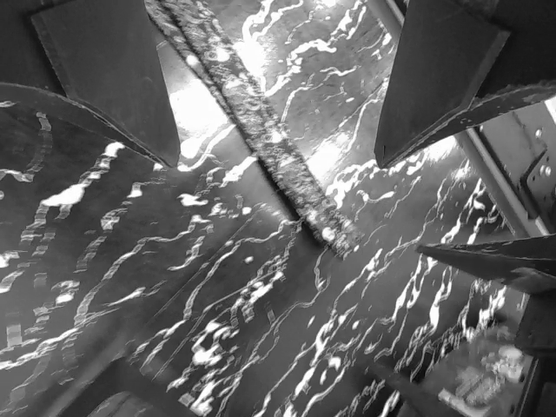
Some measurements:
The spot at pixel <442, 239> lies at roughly 435 mm from the camera.
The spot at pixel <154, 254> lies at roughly 307 mm from the camera.
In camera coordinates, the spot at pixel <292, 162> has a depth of 338 mm.
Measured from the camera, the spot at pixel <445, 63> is 88 mm away.
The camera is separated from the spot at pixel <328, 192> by 368 mm.
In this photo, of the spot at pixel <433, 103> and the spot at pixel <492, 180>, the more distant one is the spot at pixel <492, 180>.
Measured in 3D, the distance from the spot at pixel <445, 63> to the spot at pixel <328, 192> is 282 mm.
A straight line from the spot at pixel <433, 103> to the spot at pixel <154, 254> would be 272 mm long.
